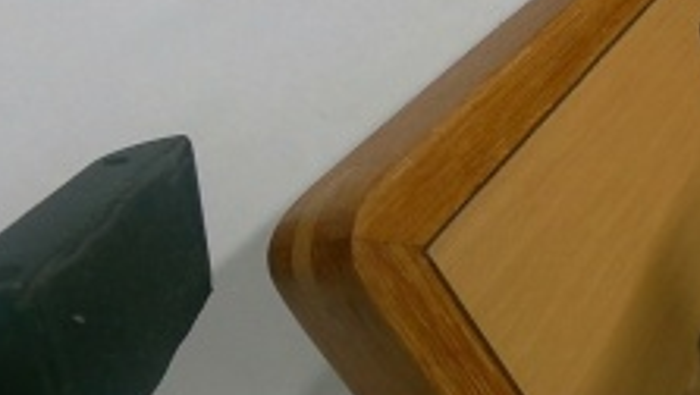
**Question:** please estimate depth for the spot at 594,42
I need it in inches. Number only.
**Answer:** 3.4

**Question:** What depth does the camera see the spot at 532,252 at? I need it in inches. Number only.
**Answer:** 3.0

**Question:** What's the front-to-back distance from the spot at 189,302 to the spot at 324,39, relative to the camera? I need it in inches. Number only.
**Answer:** 4.1

